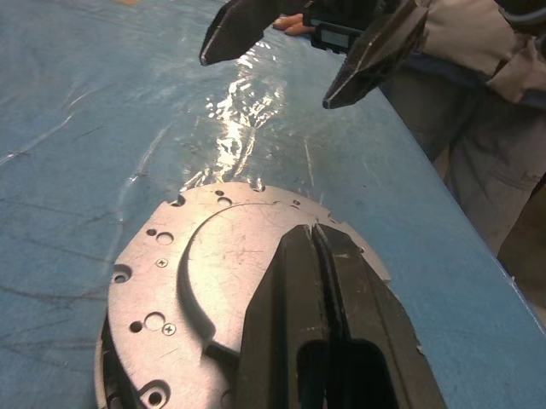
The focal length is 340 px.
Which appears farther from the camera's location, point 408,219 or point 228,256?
point 408,219

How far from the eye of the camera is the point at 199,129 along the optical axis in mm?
225

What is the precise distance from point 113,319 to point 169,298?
1.5 centimetres

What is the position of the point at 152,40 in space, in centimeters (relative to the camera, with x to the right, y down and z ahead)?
(-11.5, -15.5, 31.1)

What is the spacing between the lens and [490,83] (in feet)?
2.11

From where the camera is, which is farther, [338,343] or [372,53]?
[372,53]

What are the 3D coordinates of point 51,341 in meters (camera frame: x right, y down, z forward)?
(-0.073, 0.045, 0.108)

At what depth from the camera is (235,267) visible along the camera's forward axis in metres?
0.10

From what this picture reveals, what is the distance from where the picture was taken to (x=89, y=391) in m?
0.10

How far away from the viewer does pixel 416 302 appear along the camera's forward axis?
163mm

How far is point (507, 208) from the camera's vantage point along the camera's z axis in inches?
28.72

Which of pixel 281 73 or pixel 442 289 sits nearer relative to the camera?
pixel 442 289

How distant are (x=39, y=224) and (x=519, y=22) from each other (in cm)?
35.8

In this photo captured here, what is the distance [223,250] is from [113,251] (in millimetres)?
64

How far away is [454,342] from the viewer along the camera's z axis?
0.15 meters

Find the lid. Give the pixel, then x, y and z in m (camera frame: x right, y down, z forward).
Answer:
(212, 256), at (-0.019, 0.015, 0.101)

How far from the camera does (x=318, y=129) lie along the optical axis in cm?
27.2

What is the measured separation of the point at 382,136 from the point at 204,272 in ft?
0.80
